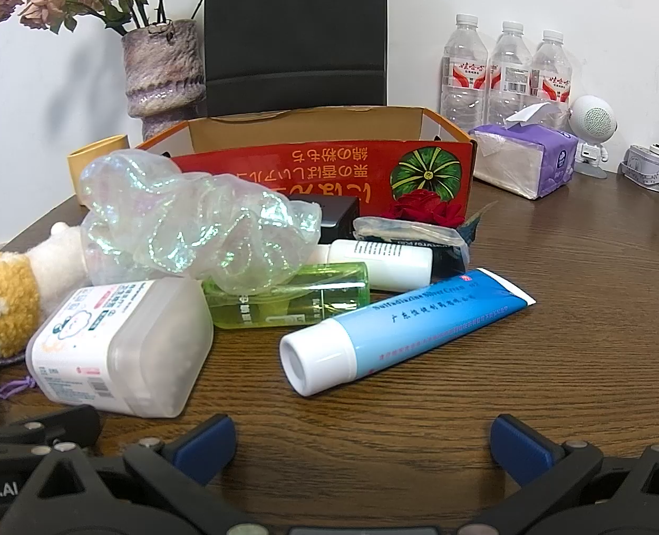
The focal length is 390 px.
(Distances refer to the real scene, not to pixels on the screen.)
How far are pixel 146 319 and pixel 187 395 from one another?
0.039 metres

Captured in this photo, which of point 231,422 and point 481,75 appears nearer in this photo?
point 231,422

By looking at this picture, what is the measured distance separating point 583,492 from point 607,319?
180mm

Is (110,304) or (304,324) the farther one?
(304,324)

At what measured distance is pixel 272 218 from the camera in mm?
177

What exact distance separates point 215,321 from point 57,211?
1.495 ft

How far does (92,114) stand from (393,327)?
2.593 ft

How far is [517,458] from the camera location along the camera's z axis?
0.318 feet

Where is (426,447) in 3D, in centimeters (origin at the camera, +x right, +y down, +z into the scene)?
(3.7, 6.9, 13.7)

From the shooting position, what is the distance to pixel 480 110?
52.7 cm

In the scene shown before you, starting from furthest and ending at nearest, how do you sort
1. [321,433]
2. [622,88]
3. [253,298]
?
[622,88], [253,298], [321,433]

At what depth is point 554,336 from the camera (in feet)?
0.623

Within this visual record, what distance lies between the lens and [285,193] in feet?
1.005

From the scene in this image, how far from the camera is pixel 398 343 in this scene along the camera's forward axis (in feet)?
0.548

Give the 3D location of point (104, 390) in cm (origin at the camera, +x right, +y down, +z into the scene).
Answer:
(-9.5, 4.7, 13.8)

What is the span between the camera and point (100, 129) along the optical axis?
2.193 feet

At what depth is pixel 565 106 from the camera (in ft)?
1.593

